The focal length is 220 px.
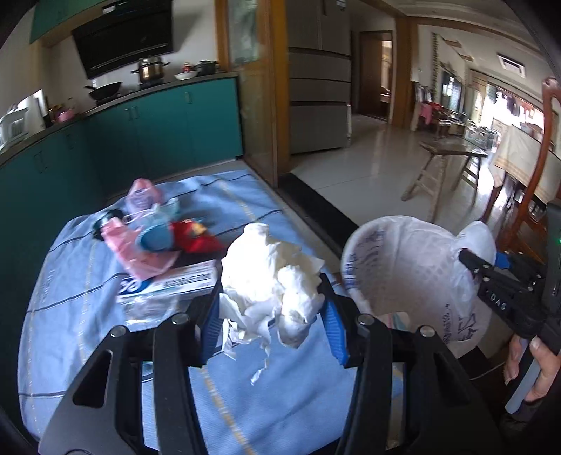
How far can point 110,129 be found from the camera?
116.9 centimetres

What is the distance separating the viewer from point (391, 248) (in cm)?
38.5

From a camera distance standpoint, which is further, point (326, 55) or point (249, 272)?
point (326, 55)

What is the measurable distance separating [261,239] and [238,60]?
1.80 meters

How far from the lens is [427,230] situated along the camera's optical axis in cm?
34.4

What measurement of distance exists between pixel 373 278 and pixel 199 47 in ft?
7.49

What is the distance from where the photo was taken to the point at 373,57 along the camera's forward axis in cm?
326.2

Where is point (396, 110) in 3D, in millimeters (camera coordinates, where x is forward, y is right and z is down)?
(3180, 2379, -2202)

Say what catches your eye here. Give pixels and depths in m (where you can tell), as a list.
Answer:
- white box (168, 284): 0.225 m
- bin (396, 270): 0.407 m
- blue cloth (88, 280)

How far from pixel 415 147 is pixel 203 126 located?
259.5 cm

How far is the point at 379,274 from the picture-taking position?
41.2 centimetres

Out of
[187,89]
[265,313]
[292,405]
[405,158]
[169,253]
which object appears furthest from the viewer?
[405,158]

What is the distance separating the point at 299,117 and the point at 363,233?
5.206 feet

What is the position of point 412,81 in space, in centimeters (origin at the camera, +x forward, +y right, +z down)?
(262.7, 257.6, -263.8)

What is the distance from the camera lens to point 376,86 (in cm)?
376.1

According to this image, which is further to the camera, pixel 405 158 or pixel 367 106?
pixel 367 106

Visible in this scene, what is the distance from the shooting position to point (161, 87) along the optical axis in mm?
1193

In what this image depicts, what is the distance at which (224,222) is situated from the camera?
1.155 feet
